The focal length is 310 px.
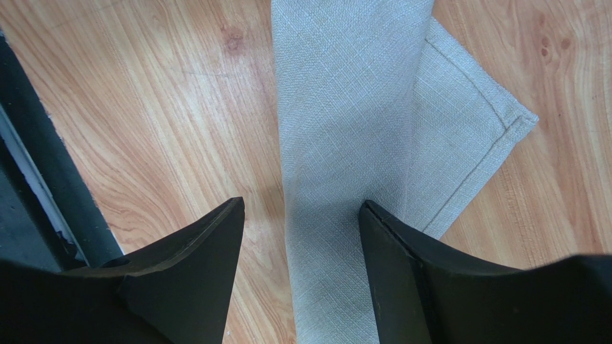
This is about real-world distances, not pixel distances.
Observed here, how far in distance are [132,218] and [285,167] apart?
0.106 m

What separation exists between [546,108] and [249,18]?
6.70 inches

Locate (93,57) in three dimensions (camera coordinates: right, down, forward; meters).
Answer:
(-0.115, -0.063, 0.169)

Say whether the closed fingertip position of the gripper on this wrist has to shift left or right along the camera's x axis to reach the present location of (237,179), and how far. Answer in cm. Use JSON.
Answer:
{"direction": "left", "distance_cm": 3.7}

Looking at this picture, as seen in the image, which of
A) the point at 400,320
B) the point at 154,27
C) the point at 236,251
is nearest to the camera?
the point at 400,320

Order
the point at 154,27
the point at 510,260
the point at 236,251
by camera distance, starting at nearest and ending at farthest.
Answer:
the point at 236,251, the point at 154,27, the point at 510,260

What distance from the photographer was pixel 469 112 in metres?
0.170

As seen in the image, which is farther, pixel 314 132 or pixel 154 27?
pixel 154 27

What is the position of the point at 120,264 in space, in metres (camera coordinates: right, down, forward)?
(-0.044, 0.023, 0.074)

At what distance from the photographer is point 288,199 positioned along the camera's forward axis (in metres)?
0.154

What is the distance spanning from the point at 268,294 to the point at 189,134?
11.0 cm

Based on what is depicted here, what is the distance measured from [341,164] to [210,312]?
83 mm

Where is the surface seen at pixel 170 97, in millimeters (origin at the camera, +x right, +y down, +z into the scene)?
(-74, -41, 172)

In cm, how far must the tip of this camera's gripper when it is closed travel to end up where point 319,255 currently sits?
2.7

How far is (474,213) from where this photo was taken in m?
0.181

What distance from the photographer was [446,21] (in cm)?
16.2

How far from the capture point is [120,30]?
16.6cm

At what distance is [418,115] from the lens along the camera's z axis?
6.70 inches

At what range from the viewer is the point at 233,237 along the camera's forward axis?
0.426ft

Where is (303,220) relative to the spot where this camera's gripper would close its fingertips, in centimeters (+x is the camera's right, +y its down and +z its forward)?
(0.1, 0.7, 0.3)

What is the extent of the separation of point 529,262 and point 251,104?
19.1 centimetres

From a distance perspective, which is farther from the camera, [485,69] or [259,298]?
[259,298]

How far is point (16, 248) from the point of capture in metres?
0.189

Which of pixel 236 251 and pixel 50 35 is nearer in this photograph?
pixel 236 251

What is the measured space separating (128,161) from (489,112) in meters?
0.208

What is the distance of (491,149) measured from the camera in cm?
17.4

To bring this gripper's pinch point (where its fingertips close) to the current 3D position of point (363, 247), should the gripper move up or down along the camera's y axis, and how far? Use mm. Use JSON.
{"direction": "down", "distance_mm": 19}
